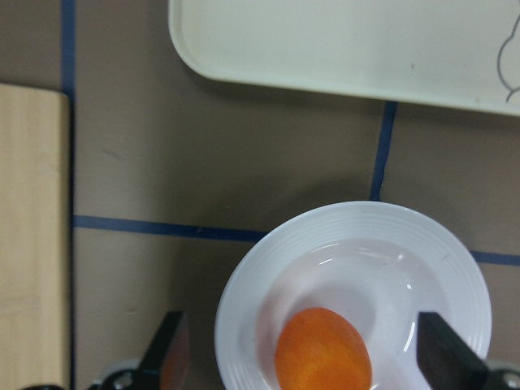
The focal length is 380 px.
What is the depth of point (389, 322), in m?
0.359
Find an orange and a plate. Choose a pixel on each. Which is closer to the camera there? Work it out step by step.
Orange: at (322, 355), depth ~ 29.3 cm
Plate: at (378, 263), depth ~ 33.8 cm
Comparison: 29.3 < 33.8
Closer to the camera: orange
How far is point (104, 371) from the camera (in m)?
0.345
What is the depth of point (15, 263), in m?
0.319
